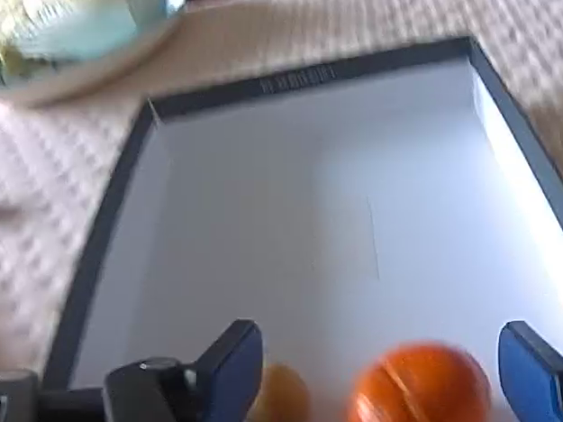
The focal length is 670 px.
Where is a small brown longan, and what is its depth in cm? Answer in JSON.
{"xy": [278, 398], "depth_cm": 18.8}
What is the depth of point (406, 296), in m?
0.243
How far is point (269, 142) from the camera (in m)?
0.335
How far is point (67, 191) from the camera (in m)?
0.347
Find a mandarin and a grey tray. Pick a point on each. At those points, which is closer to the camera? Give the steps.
Mandarin: at (420, 405), depth ≈ 16.2 cm
Grey tray: at (98, 239), depth ≈ 24.3 cm
Comparison: 16.2 < 24.3
Answer: mandarin
